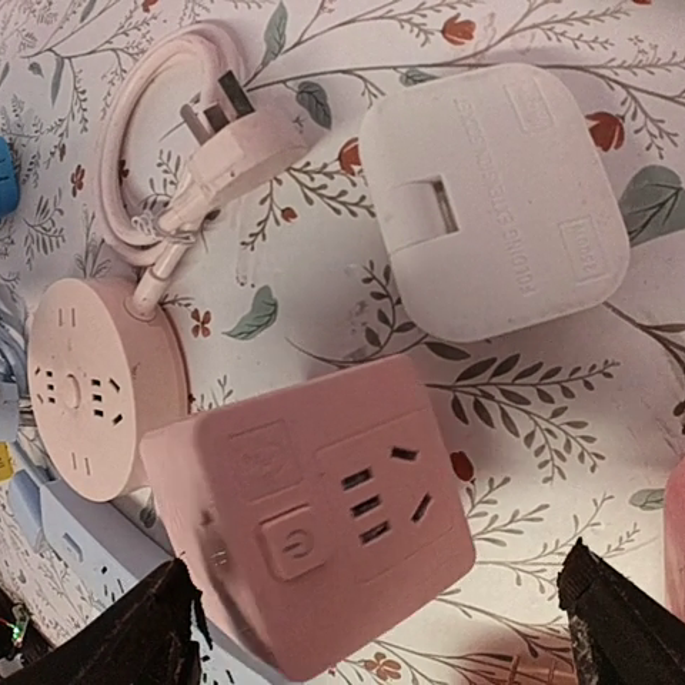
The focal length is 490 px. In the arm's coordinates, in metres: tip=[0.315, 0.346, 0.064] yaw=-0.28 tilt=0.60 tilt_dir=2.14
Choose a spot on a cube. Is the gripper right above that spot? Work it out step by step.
Cube: at (328, 535)
Where the gripper would land: (406, 559)
Gap right in the image ≈ -0.011 m
Gap up in the image ≈ 0.010 m
Image right, in the arm's axes = (cos(yaw), sin(yaw)) = (cos(-0.28), sin(-0.28)) = (0.961, -0.276)
Image up, in the arm's axes = (-sin(yaw), cos(yaw)) = (0.276, 0.961)
Move = gap right × image right + gap up × image up = -0.011 × (0.961, -0.276) + 0.010 × (0.276, 0.961) = (-0.008, 0.013) m
New position = tip + move = (0.315, 0.346) + (-0.008, 0.013) = (0.307, 0.359) m
Length of the move = √((-0.008)² + 0.013²) = 0.015 m
Lined up (within 0.02 m)? 0.015 < 0.02, so yes
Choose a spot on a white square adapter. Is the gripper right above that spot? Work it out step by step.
White square adapter: at (491, 200)
Where the gripper would land: (406, 559)
Gap right in the image ≈ 0.017 m
Gap up in the image ≈ 0.082 m
Image right, in the arm's axes = (cos(yaw), sin(yaw)) = (cos(-0.28), sin(-0.28)) = (0.961, -0.276)
Image up, in the arm's axes = (-sin(yaw), cos(yaw)) = (0.276, 0.961)
Move = gap right × image right + gap up × image up = 0.017 × (0.961, -0.276) + 0.082 × (0.276, 0.961) = (0.039, 0.074) m
New position = tip + move = (0.315, 0.346) + (0.039, 0.074) = (0.354, 0.420) m
Length of the move = √(0.039² + 0.074²) = 0.084 m
Lined up (within 0.02 m)? 0.084 ≥ 0.02, so no
